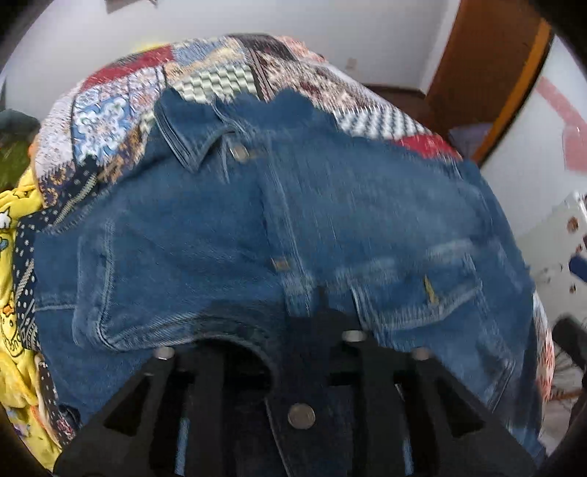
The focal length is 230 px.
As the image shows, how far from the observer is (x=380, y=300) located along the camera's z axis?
0.15 metres

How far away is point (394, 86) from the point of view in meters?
1.47

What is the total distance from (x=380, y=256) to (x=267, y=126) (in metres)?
0.16

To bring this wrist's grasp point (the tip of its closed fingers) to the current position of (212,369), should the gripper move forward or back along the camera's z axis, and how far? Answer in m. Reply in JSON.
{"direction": "back", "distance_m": 0.069}

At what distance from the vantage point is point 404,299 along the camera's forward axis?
14.8cm

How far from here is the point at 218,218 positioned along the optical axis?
0.521 ft

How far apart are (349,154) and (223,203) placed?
0.429 feet

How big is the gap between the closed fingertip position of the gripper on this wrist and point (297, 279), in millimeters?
18

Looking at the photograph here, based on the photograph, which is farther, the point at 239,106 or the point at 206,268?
the point at 239,106

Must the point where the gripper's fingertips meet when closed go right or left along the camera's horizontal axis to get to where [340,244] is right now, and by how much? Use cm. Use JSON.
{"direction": "right", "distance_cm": 3.5}

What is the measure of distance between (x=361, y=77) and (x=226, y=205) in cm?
175.4

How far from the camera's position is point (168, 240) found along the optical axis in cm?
14.9

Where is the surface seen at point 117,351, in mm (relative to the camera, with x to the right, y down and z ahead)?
(-125, 81, 106)

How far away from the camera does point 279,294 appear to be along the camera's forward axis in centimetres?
14.0

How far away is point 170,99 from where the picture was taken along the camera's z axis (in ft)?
0.55

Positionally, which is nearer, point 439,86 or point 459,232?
point 459,232

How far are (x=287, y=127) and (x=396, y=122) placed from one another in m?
0.23

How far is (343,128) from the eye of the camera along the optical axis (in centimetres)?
28.7

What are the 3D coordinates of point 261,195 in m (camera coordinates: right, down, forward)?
(-0.025, -0.032, 0.171)

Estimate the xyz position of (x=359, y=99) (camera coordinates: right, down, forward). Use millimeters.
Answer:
(126, -265, 365)

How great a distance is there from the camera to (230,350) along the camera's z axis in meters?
0.07

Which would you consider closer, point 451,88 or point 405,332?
point 405,332

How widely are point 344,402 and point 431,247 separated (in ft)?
0.47

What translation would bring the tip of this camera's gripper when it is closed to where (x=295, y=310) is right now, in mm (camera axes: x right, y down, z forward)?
(1, 11, 6)

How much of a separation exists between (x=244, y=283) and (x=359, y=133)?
25.9 centimetres

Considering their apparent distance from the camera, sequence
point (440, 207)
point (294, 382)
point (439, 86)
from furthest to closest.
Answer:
1. point (439, 86)
2. point (440, 207)
3. point (294, 382)

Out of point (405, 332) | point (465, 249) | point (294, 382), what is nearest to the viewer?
point (294, 382)
